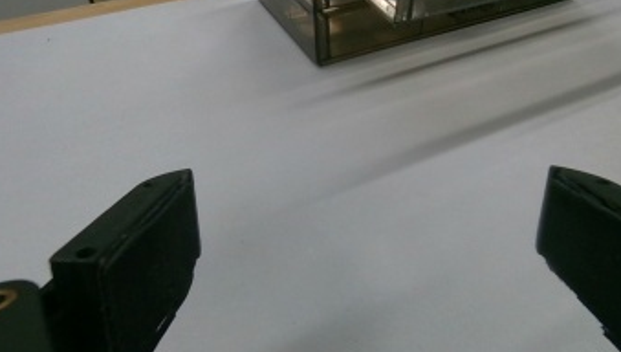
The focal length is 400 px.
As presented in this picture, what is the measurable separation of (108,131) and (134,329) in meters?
0.188

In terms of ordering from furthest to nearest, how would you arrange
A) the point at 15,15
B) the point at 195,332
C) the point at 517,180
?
the point at 15,15 → the point at 517,180 → the point at 195,332

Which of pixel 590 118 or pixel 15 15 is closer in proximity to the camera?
pixel 590 118

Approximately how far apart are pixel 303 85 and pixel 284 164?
0.071 m

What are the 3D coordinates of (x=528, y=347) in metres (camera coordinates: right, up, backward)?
(0.073, -0.057, -0.132)

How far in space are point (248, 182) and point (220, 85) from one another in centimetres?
9.1

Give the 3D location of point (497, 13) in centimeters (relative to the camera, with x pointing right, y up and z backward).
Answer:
(14.3, 12.4, -29.3)

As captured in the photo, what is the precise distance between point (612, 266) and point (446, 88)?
0.595ft

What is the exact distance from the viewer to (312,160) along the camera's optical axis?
20.2 centimetres

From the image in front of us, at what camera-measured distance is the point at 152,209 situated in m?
0.077

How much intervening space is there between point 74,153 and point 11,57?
14.1cm

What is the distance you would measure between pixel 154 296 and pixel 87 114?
20.6cm

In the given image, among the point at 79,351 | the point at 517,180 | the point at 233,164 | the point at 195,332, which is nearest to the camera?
the point at 79,351

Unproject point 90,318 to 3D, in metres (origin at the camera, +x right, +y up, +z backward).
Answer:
(-0.034, -0.022, -0.063)

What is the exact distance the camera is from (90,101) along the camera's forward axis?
251 mm

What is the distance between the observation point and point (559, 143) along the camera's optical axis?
7.81 inches

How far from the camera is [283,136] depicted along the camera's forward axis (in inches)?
8.52

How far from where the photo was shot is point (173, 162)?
207mm

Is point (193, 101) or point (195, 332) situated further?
point (193, 101)

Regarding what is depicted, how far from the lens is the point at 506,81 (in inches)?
9.44

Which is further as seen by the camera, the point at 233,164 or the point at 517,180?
the point at 233,164

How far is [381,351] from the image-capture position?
13.5 centimetres

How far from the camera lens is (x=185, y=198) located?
0.088 m
